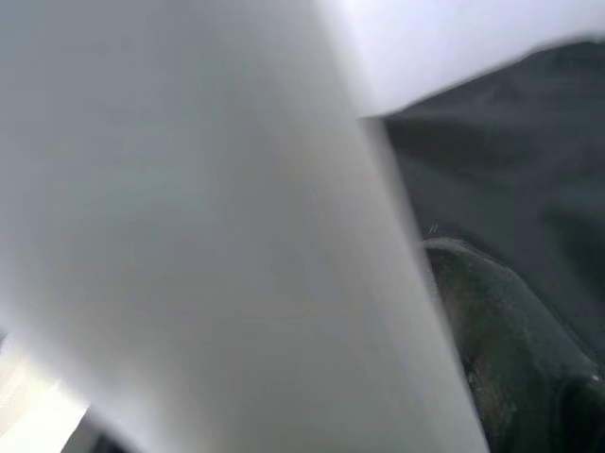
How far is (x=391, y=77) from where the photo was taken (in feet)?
1.485

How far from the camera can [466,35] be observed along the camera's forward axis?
0.424 metres

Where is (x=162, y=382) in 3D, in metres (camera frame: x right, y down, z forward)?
(-0.046, 0.052, 0.124)

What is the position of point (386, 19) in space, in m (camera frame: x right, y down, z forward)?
(0.091, -0.225, 0.426)

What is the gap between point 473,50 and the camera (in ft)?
1.407

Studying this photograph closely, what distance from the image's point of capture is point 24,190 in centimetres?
14.7

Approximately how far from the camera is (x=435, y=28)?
0.425 m

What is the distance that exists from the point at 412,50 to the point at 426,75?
0.109 ft

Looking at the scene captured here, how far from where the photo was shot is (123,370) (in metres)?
0.131

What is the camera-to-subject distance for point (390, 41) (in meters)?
0.436

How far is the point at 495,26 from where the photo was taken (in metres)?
0.418

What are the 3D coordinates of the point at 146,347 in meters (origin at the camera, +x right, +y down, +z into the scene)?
(-0.053, 0.043, 0.130)

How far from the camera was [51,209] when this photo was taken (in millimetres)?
146
